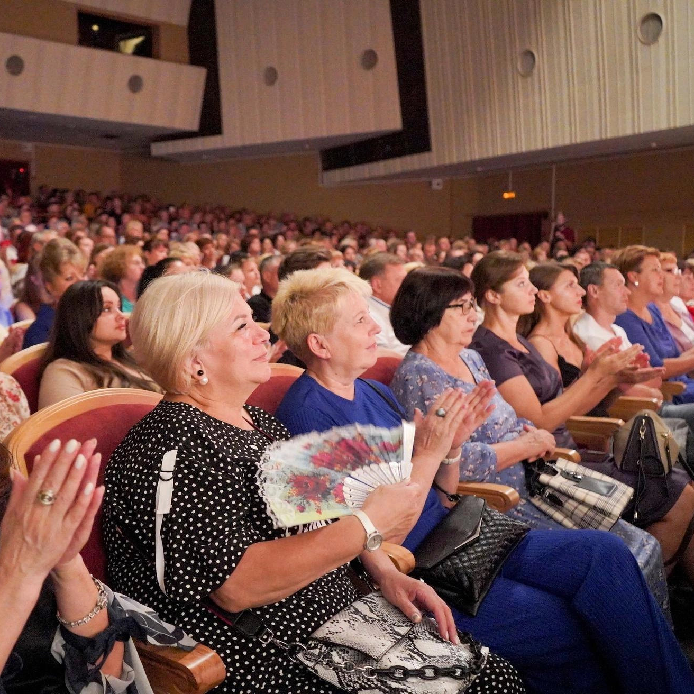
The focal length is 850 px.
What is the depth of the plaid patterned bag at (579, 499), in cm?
234.6
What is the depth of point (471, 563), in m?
1.874
